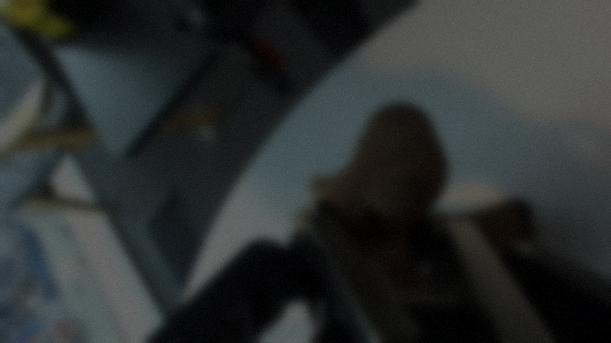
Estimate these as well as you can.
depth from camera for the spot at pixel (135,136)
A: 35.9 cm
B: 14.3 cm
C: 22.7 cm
A
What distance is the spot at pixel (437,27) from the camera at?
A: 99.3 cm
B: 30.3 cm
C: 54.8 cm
B
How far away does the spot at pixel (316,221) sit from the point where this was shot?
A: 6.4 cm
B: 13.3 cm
B
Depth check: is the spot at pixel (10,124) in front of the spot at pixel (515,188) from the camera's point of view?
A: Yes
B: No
B
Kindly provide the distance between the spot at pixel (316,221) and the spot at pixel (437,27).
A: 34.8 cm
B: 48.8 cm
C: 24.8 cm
C
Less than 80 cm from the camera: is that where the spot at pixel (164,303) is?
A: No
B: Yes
A
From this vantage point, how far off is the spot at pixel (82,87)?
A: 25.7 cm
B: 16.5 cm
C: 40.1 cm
C
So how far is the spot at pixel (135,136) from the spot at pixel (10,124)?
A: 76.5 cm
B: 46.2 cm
A
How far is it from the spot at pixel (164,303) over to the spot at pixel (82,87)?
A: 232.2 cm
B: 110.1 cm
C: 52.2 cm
B
